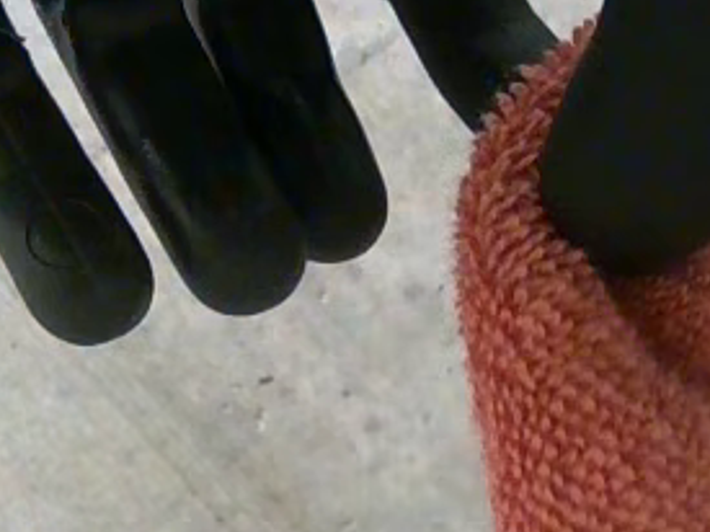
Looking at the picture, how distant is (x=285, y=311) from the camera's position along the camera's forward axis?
0.715 metres

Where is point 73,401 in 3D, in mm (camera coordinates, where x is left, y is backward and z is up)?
(183, -657, -89)

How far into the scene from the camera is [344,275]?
734 millimetres

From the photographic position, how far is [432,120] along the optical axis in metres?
0.798

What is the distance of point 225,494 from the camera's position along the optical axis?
25.90 inches

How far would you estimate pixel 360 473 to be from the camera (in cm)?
68.3

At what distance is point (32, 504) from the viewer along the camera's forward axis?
0.628 metres

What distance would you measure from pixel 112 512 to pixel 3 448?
80 millimetres

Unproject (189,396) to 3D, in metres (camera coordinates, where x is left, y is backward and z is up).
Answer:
(0.111, -0.676, -0.088)

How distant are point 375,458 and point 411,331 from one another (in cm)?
9.7

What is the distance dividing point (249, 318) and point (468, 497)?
0.196 metres

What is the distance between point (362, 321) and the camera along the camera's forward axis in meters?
0.724

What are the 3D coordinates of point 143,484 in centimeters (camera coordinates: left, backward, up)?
(13.7, -64.9, -14.1)

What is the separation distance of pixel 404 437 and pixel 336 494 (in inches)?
2.47

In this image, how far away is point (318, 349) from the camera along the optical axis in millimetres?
709

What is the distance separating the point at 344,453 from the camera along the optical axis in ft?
2.252
